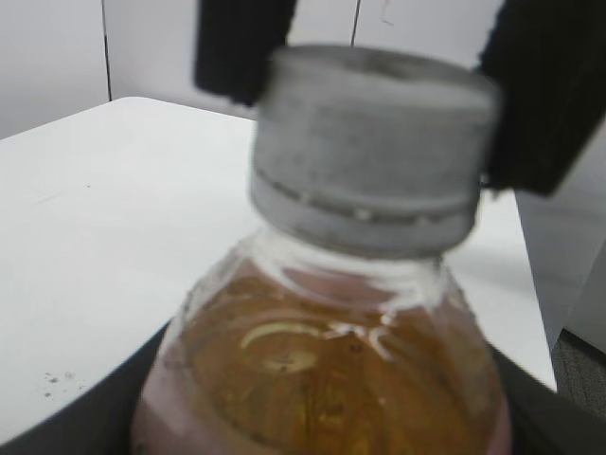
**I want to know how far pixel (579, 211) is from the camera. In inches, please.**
Pixel (579, 211) sits about 25.2 in away.

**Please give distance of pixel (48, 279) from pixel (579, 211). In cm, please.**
Looks like 63.9 cm.

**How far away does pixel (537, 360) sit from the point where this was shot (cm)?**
I'd say 32.9 cm.

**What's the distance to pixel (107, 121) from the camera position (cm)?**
Maybe 67.8 cm.

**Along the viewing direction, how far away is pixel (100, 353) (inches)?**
Maybe 11.8 in.

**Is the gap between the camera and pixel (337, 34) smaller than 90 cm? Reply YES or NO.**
YES.

